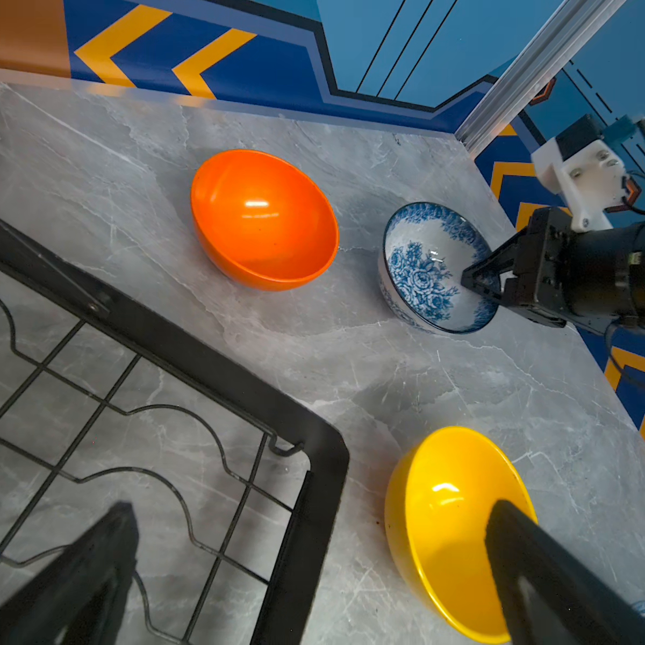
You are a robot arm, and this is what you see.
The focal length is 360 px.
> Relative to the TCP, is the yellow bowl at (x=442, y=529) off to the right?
yes
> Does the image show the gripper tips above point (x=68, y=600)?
yes
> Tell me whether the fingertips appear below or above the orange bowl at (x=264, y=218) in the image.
below
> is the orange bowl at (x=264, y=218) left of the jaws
yes
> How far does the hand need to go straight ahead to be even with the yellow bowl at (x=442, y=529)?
10.6 cm
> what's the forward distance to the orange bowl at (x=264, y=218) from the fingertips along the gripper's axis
24.0 cm
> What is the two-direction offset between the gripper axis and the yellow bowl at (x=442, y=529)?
right 9.4 cm, then down 15.7 cm
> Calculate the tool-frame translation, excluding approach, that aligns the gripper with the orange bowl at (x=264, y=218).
left 3.8 cm, then up 2.2 cm
